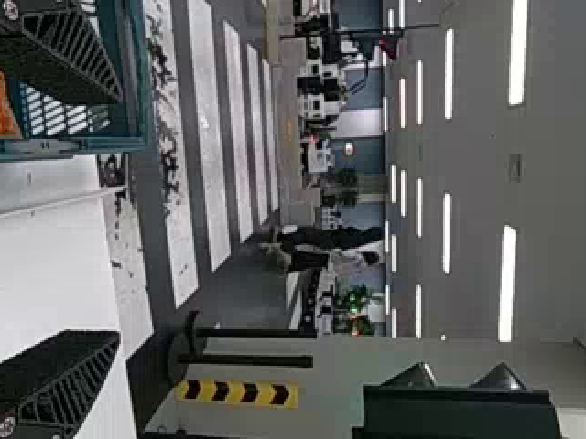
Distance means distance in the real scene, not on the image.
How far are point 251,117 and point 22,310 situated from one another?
4.59 meters

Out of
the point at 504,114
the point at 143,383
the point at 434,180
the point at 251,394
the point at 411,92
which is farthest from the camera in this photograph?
the point at 411,92

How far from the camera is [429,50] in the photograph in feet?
23.63

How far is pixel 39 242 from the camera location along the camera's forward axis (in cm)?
47.1

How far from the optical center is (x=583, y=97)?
2750mm

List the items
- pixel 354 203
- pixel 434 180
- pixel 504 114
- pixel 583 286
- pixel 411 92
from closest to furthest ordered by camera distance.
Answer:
pixel 583 286 → pixel 504 114 → pixel 434 180 → pixel 411 92 → pixel 354 203

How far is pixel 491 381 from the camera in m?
1.75

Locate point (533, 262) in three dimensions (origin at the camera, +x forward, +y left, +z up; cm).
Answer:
(350.3, -205.0, -36.8)

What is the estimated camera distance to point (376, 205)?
12218 millimetres

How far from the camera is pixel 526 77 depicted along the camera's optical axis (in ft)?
11.60

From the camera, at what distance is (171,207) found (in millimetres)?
2526

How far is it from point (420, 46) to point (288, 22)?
3.13 meters

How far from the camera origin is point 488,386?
1.72 m

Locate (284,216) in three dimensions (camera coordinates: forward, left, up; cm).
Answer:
(677.0, 15.3, 4.8)

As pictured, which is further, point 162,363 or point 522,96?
point 522,96

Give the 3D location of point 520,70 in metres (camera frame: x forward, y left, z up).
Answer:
(3.612, -2.013, 1.326)

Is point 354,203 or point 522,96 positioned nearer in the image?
point 522,96

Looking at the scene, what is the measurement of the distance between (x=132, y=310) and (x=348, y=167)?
10.61 m

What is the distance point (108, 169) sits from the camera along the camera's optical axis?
1.85m

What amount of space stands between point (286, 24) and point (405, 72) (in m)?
4.37

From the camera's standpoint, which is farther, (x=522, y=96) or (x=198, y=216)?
(x=522, y=96)

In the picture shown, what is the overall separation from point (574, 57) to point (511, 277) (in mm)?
2021

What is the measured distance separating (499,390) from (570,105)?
2266 millimetres
